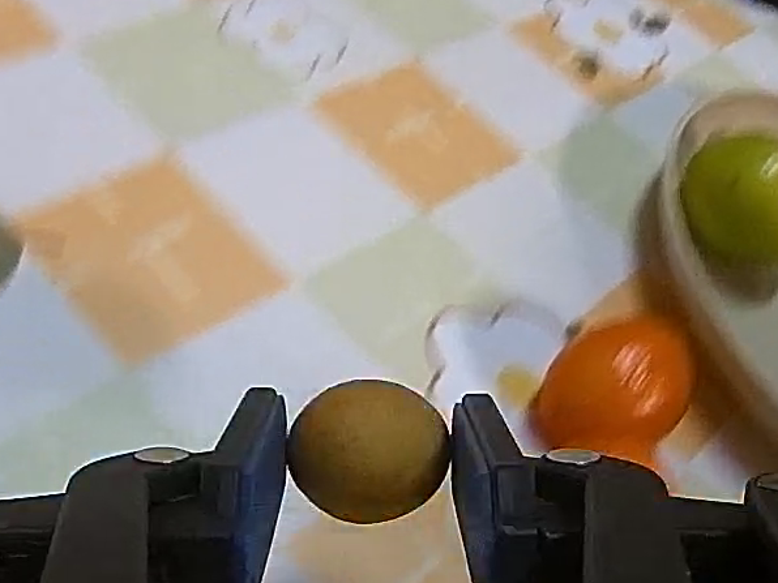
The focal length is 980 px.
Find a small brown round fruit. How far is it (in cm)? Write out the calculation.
Pixel: (367, 451)
Edges: (368, 380), (368, 524)
Size in the image = 524 - 380 = 144 px
True size ≈ 2.2 cm
Distance = focal length × true size / size in the image = 980 × 2.2 / 144 = 15.0 cm
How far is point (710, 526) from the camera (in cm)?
9.6
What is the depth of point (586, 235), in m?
0.322
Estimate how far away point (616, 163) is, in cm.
35.5
